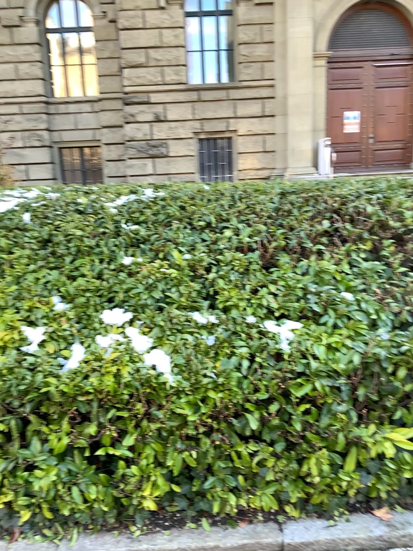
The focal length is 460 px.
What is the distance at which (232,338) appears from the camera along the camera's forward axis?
85.2 inches

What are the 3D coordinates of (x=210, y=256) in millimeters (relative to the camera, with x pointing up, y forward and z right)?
(77, 2643, 30)

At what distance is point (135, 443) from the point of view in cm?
203

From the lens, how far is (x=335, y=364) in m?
2.07

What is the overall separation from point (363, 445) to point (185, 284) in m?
1.15

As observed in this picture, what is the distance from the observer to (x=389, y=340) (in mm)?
2152

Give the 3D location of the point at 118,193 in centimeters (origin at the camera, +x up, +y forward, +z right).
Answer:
(56, 337, -65)

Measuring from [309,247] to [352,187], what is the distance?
0.86 metres

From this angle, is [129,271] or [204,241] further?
[204,241]

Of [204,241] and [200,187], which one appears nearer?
[204,241]

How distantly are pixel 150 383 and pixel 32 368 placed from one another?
55cm

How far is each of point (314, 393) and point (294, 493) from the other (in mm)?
480

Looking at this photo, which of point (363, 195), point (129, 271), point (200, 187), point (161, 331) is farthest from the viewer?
point (200, 187)

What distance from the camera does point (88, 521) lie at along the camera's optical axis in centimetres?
210

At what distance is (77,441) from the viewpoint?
204 cm

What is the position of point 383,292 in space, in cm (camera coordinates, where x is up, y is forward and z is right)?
(-12, 236, 92)

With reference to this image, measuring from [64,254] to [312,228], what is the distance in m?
1.47

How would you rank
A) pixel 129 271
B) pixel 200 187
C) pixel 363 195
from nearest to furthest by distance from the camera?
pixel 129 271
pixel 363 195
pixel 200 187

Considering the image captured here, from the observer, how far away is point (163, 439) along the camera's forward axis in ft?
6.78

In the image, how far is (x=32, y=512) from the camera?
2107 mm

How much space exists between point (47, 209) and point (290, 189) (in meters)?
1.68

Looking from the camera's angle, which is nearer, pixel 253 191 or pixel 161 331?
pixel 161 331

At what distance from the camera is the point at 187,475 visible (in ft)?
6.88
